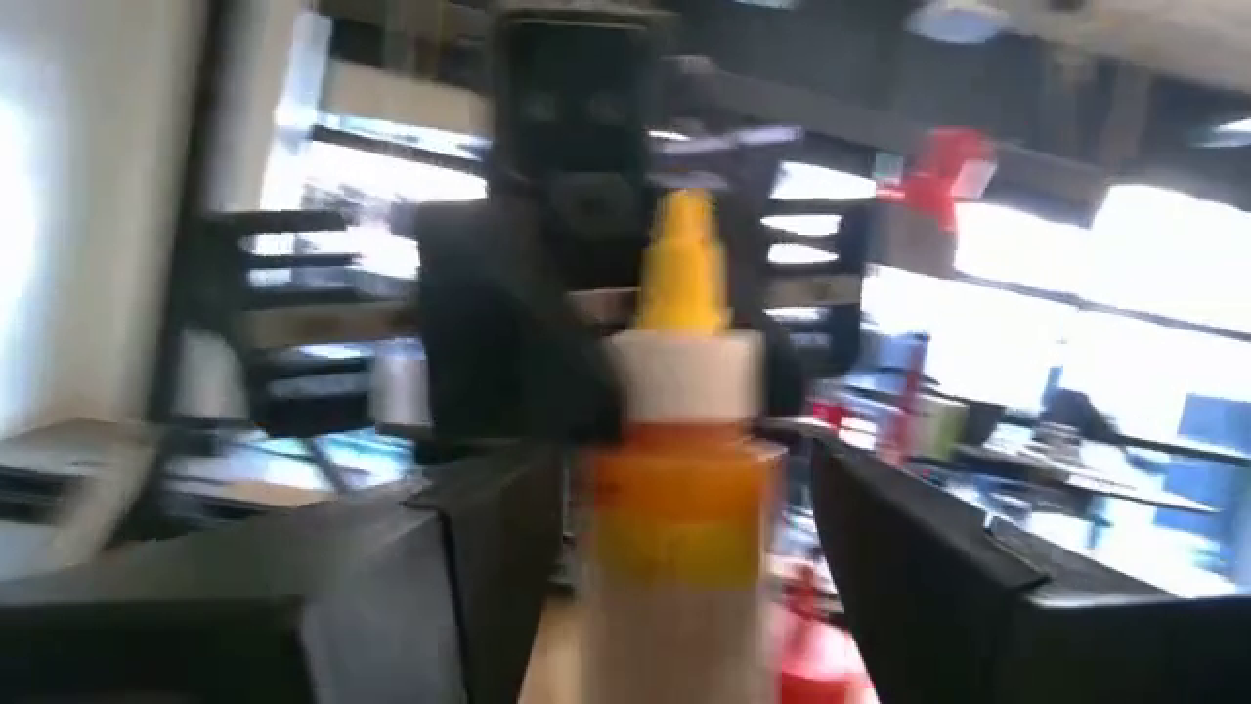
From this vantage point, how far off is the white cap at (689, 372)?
0.102 metres.
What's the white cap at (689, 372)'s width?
0.014 metres.
